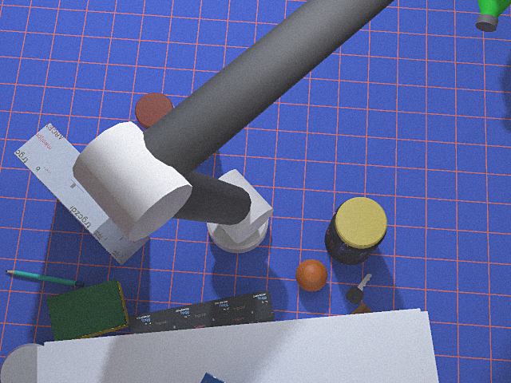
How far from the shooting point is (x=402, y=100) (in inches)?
45.49

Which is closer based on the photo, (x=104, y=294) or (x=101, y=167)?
(x=101, y=167)

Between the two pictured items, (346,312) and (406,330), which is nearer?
(406,330)

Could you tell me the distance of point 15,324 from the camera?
104.5cm

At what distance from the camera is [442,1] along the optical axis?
1.208 metres

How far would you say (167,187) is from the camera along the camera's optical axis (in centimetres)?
58.6

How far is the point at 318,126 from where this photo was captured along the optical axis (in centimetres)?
114.1

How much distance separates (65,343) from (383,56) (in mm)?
731

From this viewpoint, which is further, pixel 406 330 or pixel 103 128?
pixel 103 128

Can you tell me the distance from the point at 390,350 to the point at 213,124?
0.950 feet

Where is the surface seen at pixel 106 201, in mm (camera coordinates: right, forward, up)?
(-126, 595, -8)

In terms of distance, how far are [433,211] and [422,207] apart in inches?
0.71

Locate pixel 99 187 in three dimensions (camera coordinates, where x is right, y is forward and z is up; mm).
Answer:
(-132, 594, 3)

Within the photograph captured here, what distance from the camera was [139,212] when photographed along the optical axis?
58.0 cm

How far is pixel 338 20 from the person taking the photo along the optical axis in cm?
67.2

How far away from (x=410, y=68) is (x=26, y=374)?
766 millimetres

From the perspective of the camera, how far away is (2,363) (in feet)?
3.270
